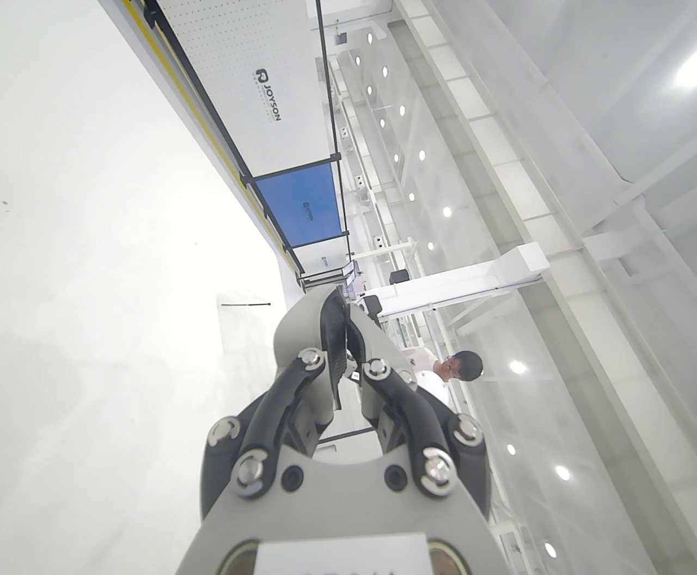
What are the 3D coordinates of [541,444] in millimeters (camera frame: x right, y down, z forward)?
(2777, 2093, 3368)

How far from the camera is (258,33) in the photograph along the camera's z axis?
1.342m

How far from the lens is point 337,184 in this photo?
7.539ft

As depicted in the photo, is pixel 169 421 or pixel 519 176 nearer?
pixel 169 421

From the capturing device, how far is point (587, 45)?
255.6 cm

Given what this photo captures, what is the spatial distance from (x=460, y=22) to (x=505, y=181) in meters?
2.900

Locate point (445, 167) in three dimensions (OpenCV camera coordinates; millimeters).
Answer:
(1834, -2183, 4251)

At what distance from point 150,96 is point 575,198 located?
170.90 inches

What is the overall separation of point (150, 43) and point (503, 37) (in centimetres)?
476.5

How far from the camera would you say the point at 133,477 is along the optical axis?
0.180 m

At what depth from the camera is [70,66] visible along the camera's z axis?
0.653 feet

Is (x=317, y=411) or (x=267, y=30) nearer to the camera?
(x=317, y=411)

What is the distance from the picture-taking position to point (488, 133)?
376.7cm

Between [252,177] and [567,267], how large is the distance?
12.256ft

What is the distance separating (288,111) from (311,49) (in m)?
0.364

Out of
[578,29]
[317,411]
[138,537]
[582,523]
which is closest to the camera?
[317,411]

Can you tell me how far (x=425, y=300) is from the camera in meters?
3.480

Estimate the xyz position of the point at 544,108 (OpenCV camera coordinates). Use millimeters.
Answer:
(2735, -2484, 3279)

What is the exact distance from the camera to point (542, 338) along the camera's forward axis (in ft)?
10.469

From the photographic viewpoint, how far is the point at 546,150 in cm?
331.1

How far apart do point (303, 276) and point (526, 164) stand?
364.7cm

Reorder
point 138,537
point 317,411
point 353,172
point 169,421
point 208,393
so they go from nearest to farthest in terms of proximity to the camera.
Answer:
point 317,411
point 138,537
point 169,421
point 208,393
point 353,172
